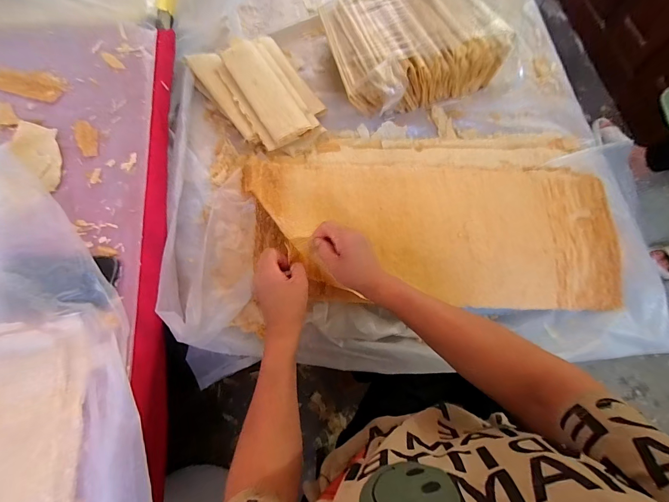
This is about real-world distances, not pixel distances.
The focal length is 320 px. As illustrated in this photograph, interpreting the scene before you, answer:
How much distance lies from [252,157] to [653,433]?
2.118 ft

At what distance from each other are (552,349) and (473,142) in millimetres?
440

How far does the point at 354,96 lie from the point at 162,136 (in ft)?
1.263

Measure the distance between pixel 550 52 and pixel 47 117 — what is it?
112.1cm

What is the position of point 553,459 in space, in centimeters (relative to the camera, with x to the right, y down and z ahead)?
(16.6, 15.8, 24.1)

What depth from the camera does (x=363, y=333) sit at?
536mm

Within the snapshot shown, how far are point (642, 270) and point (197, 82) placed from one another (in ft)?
3.220

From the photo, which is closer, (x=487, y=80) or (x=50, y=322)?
(x=50, y=322)

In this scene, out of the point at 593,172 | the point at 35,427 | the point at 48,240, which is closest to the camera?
the point at 35,427

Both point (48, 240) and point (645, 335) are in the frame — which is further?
point (645, 335)

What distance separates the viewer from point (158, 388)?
18.88 inches

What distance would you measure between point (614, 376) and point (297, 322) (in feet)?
3.829

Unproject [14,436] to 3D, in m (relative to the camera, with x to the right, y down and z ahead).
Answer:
(-0.379, 0.220, 0.376)

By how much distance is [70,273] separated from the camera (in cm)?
42.2

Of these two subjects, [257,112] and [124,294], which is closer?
[124,294]

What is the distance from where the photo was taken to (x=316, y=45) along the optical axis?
801mm

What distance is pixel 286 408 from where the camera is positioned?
0.383 metres

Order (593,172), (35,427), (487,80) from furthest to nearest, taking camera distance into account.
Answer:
(487,80), (593,172), (35,427)

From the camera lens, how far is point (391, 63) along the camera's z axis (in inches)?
23.71

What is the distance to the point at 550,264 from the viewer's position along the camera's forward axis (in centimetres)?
59.1

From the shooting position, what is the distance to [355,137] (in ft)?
2.314

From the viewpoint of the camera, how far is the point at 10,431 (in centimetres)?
37.7

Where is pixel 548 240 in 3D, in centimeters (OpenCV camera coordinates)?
(40.6, -1.9, 60.2)
